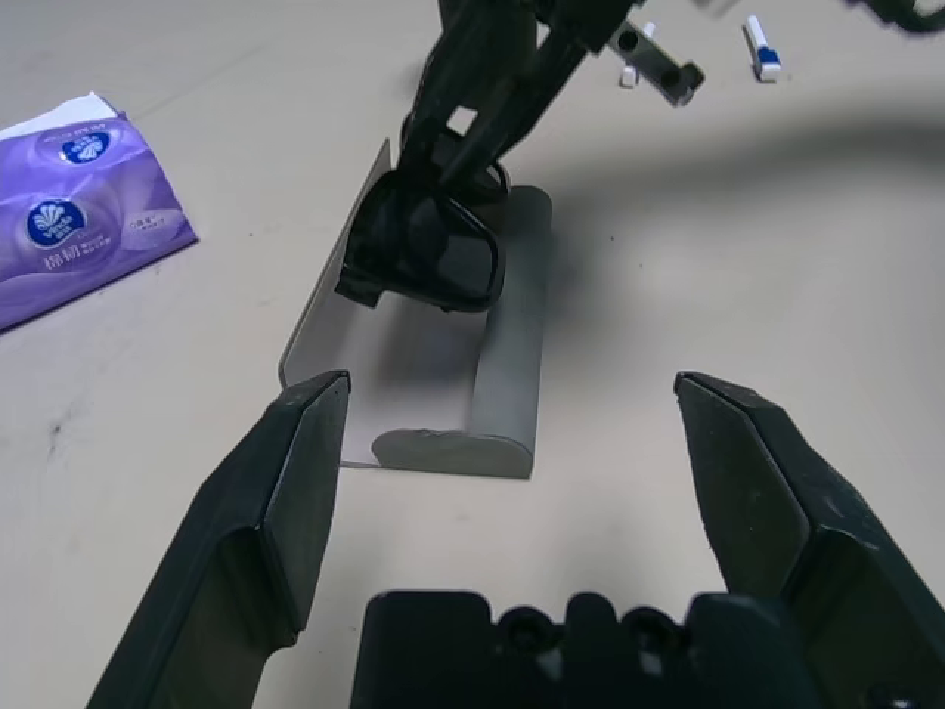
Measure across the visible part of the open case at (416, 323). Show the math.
Real size ~ 9.2 cm
Edge pixels: (302, 314), (543, 335)
Size in the image = sqrt((543 - 302)**2 + (335 - 314)**2) = 242 px
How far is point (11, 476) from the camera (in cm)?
23.2
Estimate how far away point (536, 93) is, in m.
0.182
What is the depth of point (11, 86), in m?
0.552
